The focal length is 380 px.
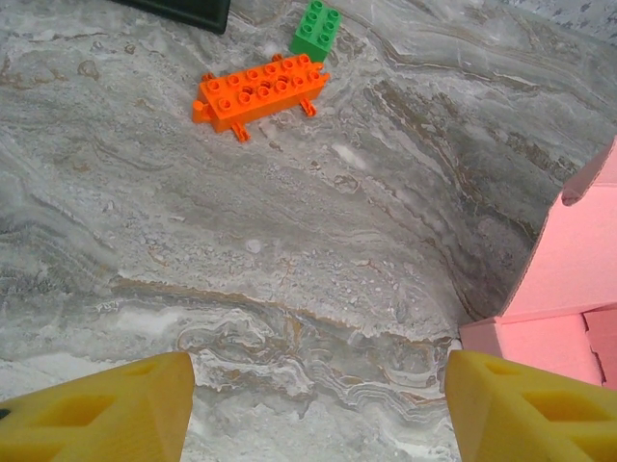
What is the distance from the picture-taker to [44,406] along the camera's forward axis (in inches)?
2.58

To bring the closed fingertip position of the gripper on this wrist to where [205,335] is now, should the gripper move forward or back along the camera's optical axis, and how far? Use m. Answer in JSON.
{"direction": "forward", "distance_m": 0.143}

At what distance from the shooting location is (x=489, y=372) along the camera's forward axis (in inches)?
2.96

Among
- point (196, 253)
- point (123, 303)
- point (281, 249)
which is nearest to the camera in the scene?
point (123, 303)

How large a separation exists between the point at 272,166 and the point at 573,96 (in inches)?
16.16

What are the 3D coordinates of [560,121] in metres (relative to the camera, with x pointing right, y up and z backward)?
(0.290, 0.129, -0.438)

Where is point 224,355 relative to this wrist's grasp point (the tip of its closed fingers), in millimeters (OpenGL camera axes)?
(-57, -43, -144)

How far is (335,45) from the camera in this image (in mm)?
349

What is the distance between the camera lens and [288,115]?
308mm

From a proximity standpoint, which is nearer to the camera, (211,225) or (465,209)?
(211,225)

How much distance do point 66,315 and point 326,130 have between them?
22.6 cm

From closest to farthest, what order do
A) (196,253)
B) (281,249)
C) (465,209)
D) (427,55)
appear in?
(196,253)
(281,249)
(465,209)
(427,55)

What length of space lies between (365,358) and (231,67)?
24.7 cm

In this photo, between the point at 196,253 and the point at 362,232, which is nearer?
the point at 196,253

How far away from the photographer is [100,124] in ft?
0.83

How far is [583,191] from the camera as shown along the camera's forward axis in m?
0.21

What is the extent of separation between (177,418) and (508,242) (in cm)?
34.3

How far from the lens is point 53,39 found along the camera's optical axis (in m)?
0.26

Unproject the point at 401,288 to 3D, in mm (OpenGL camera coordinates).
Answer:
(69, -44, -296)

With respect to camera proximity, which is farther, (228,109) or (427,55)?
(427,55)

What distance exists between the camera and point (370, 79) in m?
0.35

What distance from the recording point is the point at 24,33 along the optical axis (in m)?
0.25

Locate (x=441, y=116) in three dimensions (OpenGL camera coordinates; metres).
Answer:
(0.125, 0.113, -0.369)

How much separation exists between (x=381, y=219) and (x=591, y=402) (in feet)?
0.81

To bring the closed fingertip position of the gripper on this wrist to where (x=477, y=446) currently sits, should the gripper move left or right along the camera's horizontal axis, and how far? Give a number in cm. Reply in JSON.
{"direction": "right", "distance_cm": 3.2}

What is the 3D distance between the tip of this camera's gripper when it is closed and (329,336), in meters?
0.18

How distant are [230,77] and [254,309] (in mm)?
166
